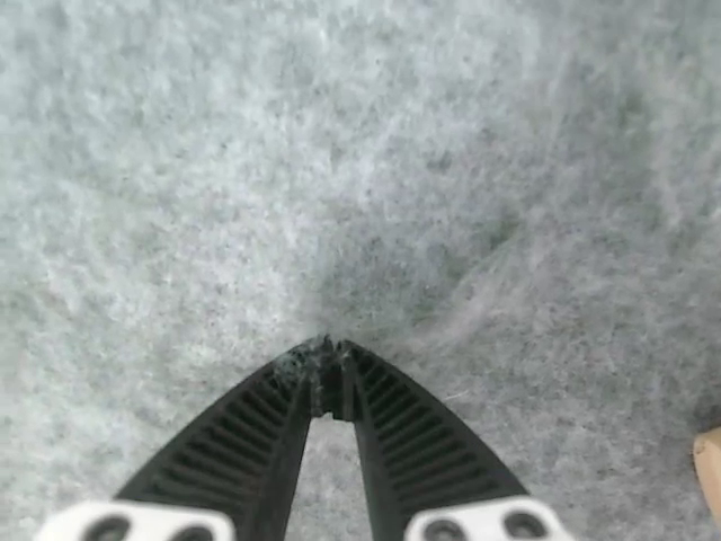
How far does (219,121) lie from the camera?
0.350ft

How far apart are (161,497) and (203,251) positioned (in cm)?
5.4

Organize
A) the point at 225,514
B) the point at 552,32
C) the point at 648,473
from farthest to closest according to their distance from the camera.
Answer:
the point at 648,473 → the point at 552,32 → the point at 225,514

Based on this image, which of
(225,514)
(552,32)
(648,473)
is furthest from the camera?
(648,473)

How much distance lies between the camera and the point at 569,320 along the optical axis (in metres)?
0.120

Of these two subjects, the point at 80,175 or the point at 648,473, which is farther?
the point at 648,473

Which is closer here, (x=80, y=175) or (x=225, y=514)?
(x=225, y=514)

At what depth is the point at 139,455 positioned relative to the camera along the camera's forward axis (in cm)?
12.5

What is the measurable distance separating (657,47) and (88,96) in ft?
0.383

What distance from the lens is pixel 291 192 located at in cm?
11.1

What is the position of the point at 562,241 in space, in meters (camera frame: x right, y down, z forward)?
(0.043, -0.007, 0.115)

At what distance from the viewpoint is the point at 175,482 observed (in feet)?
0.265

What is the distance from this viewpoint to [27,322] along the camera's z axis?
116 millimetres

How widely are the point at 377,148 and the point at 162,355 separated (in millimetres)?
69

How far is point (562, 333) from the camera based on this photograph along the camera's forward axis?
4.76 inches

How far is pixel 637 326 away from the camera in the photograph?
12.1 centimetres

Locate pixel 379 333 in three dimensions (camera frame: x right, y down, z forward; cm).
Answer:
(0.2, 1.5, 12.0)

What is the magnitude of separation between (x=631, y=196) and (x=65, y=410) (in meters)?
0.140

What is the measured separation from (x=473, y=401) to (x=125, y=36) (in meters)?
0.111

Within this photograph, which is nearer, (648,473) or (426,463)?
(426,463)

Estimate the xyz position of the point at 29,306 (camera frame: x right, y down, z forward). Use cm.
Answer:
(-7.7, 0.8, 11.5)

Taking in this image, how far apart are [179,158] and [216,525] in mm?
73

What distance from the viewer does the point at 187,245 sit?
114 millimetres
